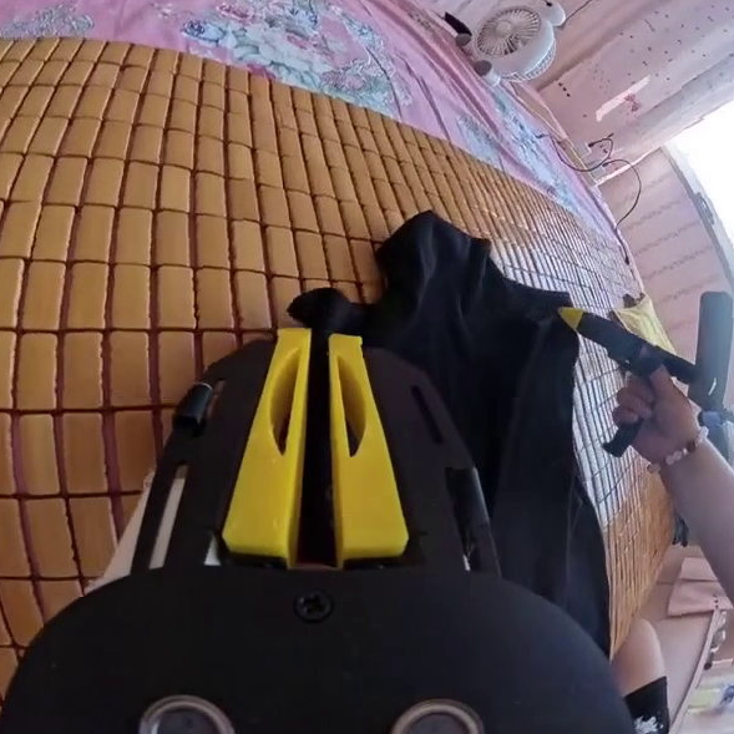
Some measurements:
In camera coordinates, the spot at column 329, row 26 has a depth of 35.7 cm.
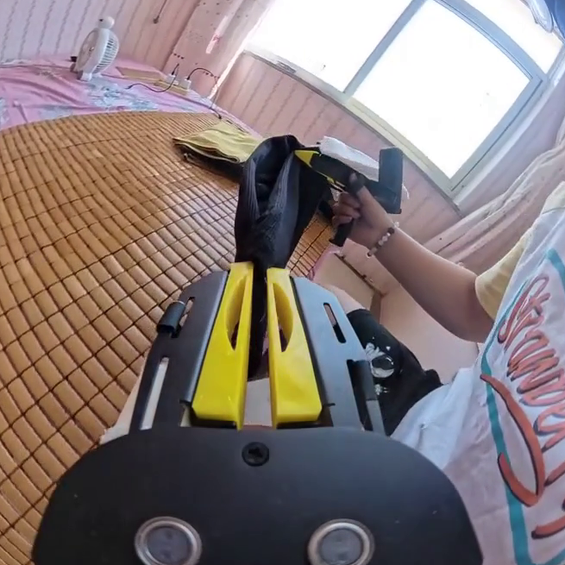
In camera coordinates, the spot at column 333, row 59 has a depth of 119.5 cm.
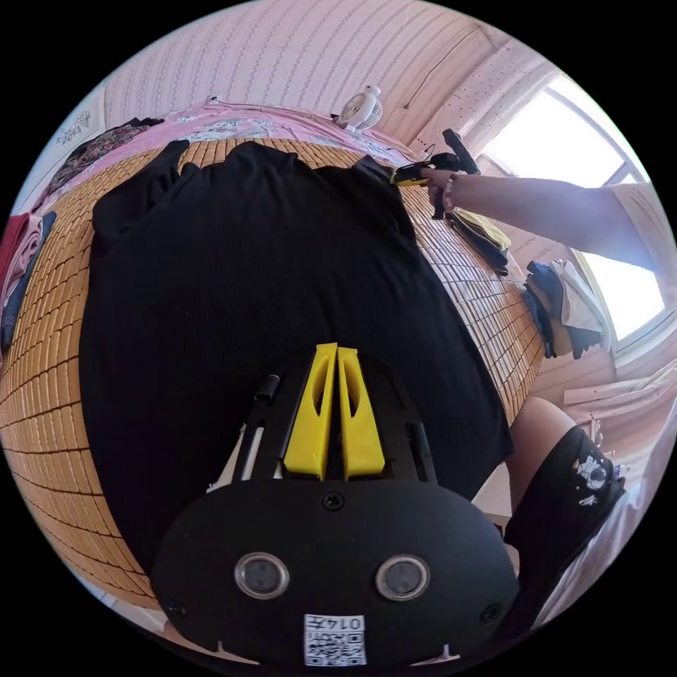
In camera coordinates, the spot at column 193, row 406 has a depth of 10.8 cm.
